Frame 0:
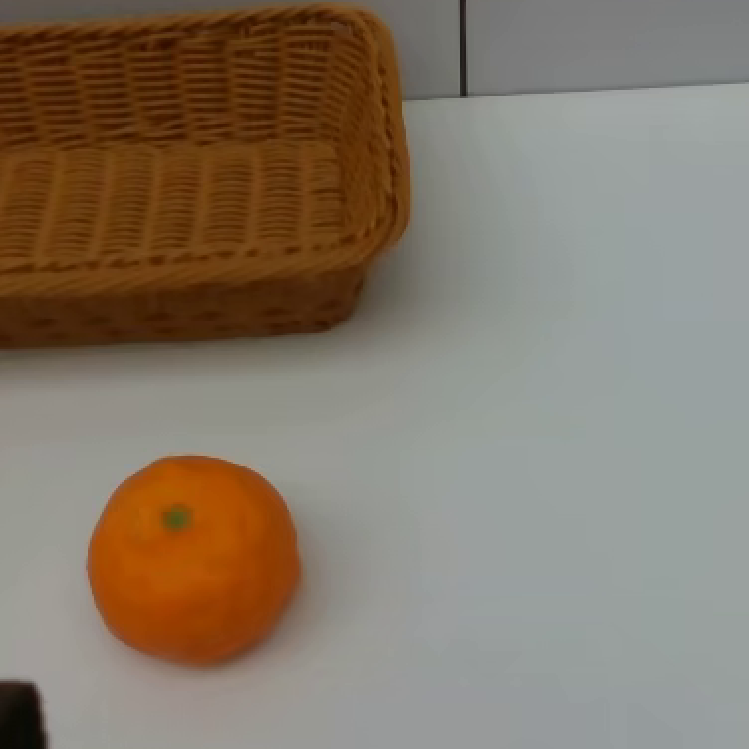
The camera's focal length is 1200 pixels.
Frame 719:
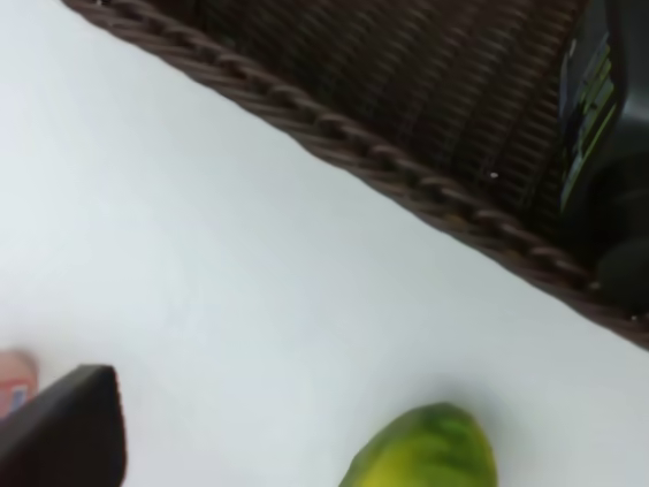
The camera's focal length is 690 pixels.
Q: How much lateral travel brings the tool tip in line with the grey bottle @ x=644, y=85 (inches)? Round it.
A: 3 inches right
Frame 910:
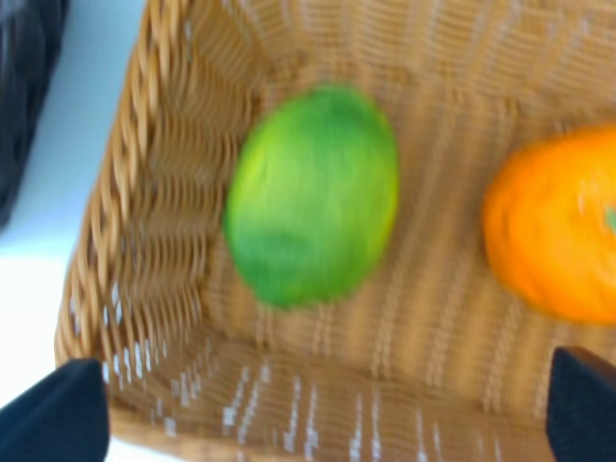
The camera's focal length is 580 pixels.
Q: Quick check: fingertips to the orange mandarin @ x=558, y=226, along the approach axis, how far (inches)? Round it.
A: about 3 inches
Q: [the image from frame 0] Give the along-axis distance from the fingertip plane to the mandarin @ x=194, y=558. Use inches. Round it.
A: about 10 inches
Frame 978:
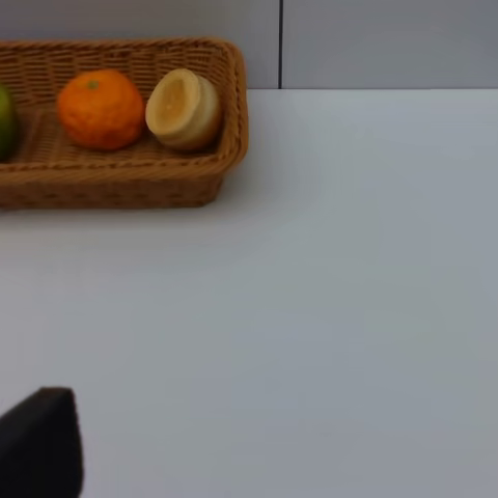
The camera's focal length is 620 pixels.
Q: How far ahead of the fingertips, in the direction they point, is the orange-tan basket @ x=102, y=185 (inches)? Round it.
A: about 16 inches
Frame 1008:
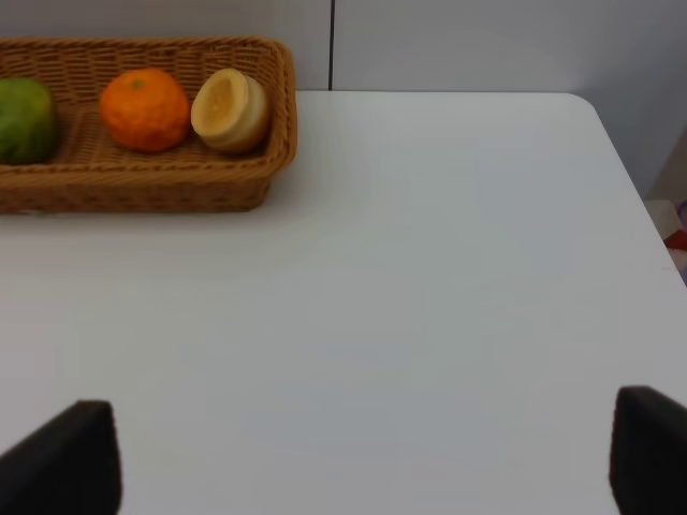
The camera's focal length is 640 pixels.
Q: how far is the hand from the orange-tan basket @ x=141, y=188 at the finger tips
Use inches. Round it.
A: about 17 inches
